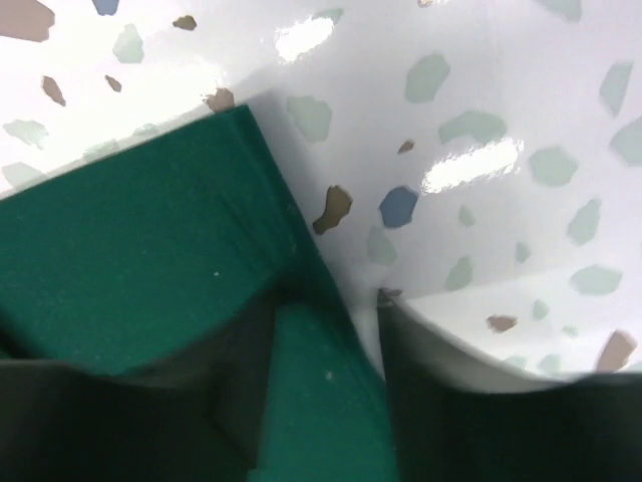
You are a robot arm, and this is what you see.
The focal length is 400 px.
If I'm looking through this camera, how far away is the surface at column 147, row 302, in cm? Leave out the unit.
15.4

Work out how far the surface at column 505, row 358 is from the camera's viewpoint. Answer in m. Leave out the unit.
0.164

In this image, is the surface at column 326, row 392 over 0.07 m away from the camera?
yes

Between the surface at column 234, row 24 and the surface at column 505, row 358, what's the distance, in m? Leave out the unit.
0.157

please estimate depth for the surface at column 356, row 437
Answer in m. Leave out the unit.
0.182

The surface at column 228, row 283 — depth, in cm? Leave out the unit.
14.7

